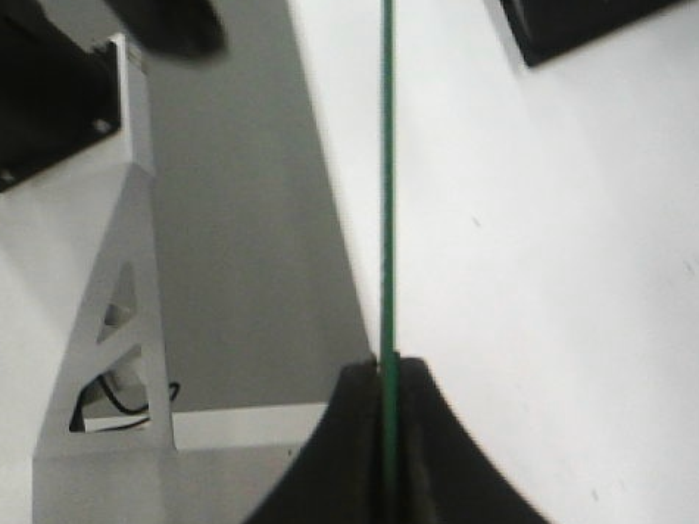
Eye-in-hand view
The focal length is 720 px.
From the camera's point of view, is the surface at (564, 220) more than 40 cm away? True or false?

false

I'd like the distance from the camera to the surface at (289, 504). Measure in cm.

7.7 cm

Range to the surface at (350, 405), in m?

0.098 m

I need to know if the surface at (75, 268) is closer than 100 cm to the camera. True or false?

true

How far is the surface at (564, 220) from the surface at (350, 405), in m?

0.210 m

